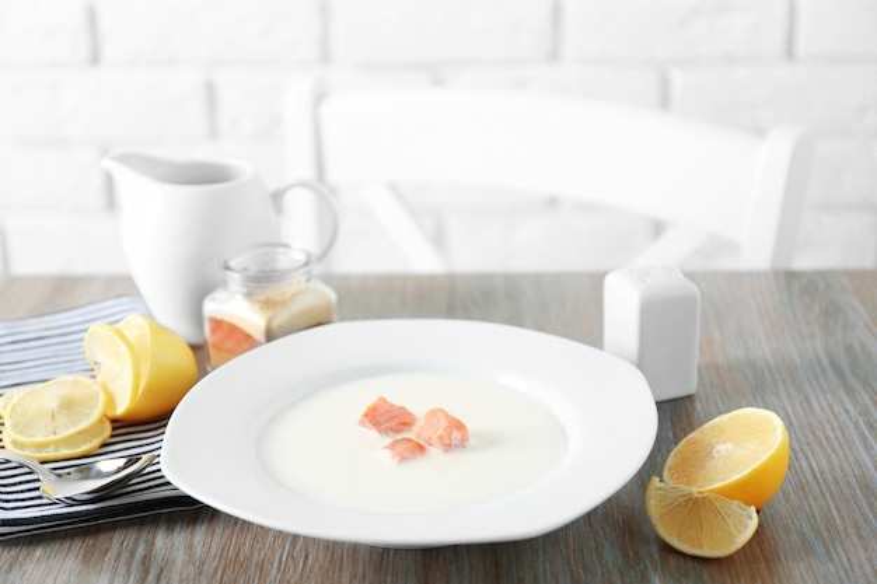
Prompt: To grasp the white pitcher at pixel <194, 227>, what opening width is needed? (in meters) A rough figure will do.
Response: I'd estimate 0.12 m.

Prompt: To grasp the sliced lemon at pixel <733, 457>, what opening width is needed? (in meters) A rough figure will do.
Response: I'd estimate 0.06 m.

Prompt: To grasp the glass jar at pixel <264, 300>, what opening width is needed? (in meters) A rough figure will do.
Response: I'd estimate 0.07 m.

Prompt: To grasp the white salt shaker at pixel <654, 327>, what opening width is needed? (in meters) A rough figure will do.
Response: I'd estimate 0.06 m.

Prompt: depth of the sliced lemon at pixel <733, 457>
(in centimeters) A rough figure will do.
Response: Somewhere near 88 cm.

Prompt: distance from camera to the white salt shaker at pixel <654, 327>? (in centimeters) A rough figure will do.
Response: Somewhere near 97 cm.

